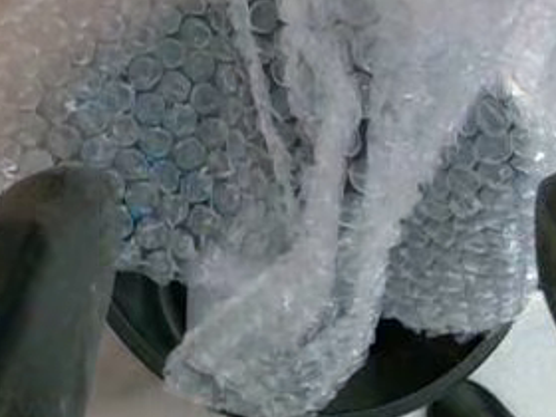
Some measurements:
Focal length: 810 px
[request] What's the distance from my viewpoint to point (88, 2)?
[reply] 23.8 centimetres.
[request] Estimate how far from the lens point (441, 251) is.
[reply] 28.7 centimetres.
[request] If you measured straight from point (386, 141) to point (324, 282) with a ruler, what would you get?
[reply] 6.3 centimetres.
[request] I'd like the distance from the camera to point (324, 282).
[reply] 28.1 centimetres.
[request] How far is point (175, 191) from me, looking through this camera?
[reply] 26.6 centimetres.
